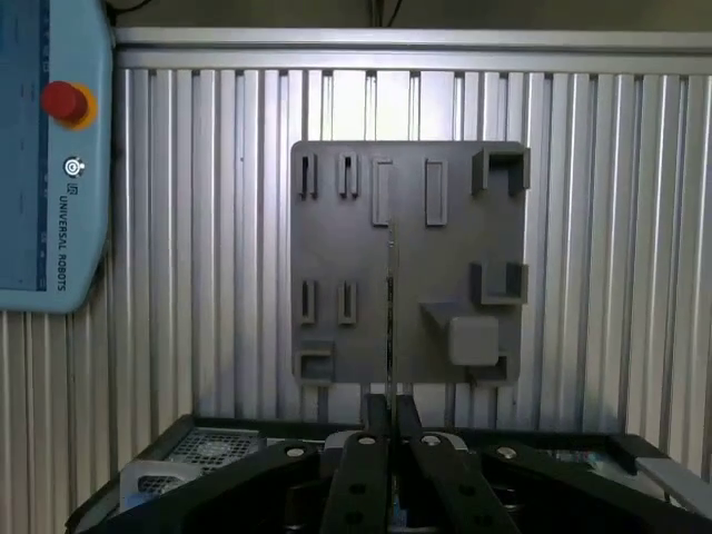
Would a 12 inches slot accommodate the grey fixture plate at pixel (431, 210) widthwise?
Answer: Yes
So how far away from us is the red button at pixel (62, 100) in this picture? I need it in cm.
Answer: 34.5 centimeters
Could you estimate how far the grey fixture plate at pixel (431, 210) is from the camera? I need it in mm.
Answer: 381 millimeters
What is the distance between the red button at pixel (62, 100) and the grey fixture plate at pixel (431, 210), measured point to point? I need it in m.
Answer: 0.312 meters
